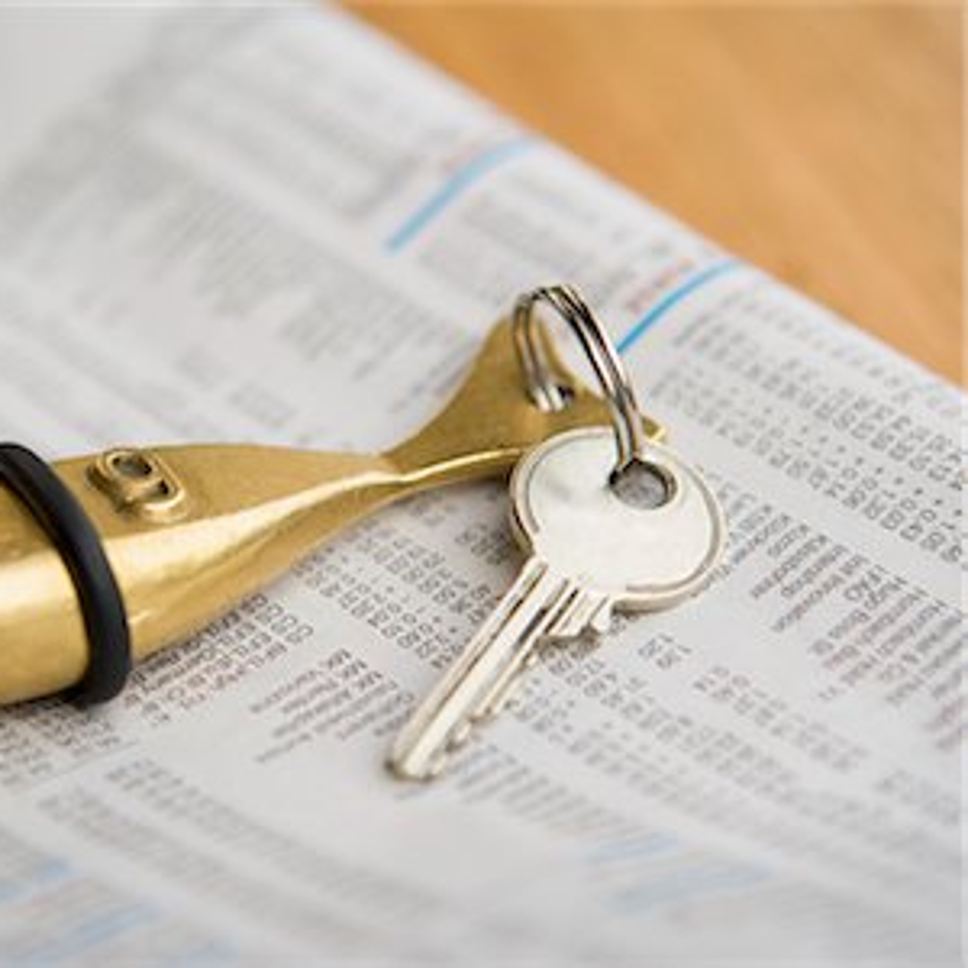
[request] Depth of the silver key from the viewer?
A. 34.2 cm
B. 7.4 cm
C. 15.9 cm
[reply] A
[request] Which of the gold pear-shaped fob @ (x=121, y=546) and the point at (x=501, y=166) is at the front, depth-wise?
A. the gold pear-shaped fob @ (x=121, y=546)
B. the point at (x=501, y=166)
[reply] A
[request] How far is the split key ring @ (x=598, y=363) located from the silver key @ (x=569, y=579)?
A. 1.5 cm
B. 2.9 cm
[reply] B
